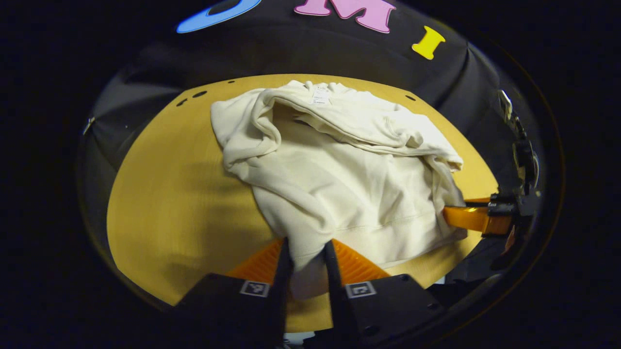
Question: Point (x=337, y=277) is less than 3.3 cm from camera, true?
Answer: No

Question: Point (x=408, y=145) is less than 10 cm from camera, true?
Answer: No

Question: Point (x=200, y=220) is less than 30 cm from camera, true?
Answer: Yes

Question: The cream sweatshirt at (x=349, y=179) is less than 10 cm from camera, true?
Answer: No

